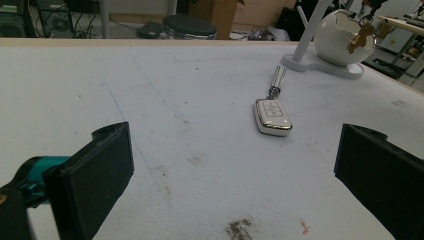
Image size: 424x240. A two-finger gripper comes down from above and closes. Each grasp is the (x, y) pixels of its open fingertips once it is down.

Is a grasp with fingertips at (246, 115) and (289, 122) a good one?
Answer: Yes

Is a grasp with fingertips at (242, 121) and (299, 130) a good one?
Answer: Yes

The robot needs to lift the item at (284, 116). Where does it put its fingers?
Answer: [[248, 100], [289, 142]]

